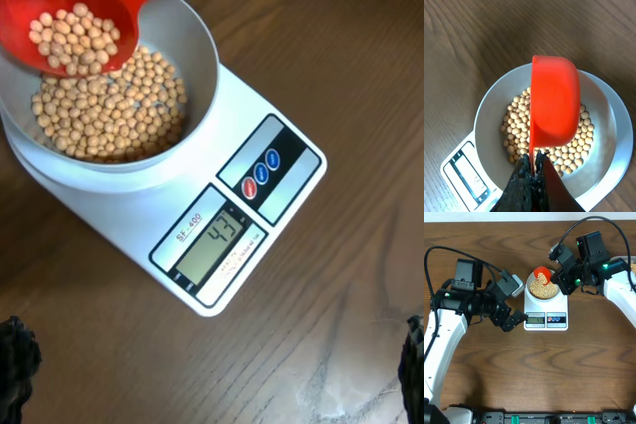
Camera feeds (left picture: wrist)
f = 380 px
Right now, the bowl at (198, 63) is 7.6 inches from the gripper tips.
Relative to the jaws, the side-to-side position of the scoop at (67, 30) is 3.2 inches left.
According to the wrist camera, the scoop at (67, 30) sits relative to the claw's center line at 2.8 inches up.
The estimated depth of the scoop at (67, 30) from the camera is 7.8 inches.
